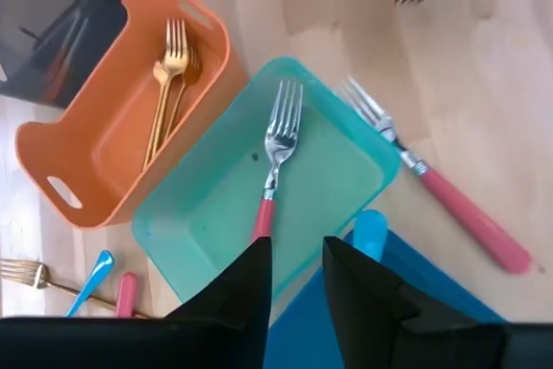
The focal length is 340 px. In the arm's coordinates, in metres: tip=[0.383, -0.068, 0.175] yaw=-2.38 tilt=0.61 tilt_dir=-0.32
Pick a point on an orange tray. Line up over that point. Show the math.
Orange tray: at (83, 156)
Where the gripper would land: (346, 252)
Error right in the image ≈ -0.268 m
Error up in the image ≈ 0.100 m
Image right, in the arm's axes = (cos(yaw), sin(yaw)) = (cos(-2.38), sin(-2.38)) = (-0.724, -0.690)
Image up, in the arm's axes = (-sin(yaw), cos(yaw)) = (0.690, -0.724)
Move = error right × image right + error up × image up = -0.268 × (-0.724, -0.690) + 0.100 × (0.690, -0.724) = (0.263, 0.113) m
New position = tip + move = (0.383, -0.068) + (0.263, 0.113) = (0.646, 0.045) m
Distance to move = √(0.263² + 0.113²) = 0.286 m
Lined up already (within 0.02 m)? 0.286 ≥ 0.02, so no
